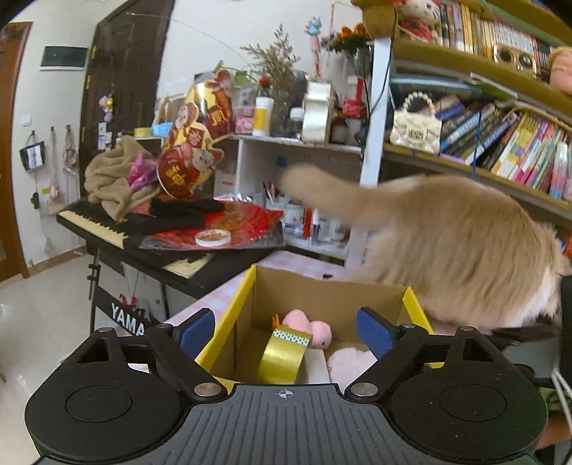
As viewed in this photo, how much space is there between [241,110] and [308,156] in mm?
284

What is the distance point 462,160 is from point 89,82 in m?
2.555

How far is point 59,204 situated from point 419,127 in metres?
2.485

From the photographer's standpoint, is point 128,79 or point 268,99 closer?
point 268,99

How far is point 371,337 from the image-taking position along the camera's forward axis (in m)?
0.116

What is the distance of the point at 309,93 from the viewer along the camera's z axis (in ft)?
1.779

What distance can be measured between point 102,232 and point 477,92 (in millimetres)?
1123

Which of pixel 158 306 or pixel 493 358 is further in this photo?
pixel 158 306

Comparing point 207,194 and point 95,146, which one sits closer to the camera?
point 207,194

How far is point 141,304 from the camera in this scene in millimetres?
1220

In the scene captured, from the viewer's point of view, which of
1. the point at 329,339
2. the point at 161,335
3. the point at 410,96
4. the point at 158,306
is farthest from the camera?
the point at 158,306

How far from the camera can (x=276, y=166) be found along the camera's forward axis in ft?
3.106

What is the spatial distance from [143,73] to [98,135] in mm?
688

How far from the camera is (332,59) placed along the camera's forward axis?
733 millimetres

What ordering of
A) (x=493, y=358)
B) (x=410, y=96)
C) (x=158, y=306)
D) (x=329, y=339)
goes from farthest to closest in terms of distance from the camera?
(x=158, y=306), (x=410, y=96), (x=329, y=339), (x=493, y=358)

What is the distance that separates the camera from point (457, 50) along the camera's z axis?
40.6cm

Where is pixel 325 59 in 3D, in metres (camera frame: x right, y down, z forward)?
(0.130, -0.633, 0.736)

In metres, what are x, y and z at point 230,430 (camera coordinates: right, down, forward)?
(-0.012, 0.039, 0.046)

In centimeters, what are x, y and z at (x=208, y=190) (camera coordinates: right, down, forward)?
(-27.7, -19.6, 89.4)

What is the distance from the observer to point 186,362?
0.230 ft

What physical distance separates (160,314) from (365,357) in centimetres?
118.4

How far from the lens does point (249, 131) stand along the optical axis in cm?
79.8

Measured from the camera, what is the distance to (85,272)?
1.726 m
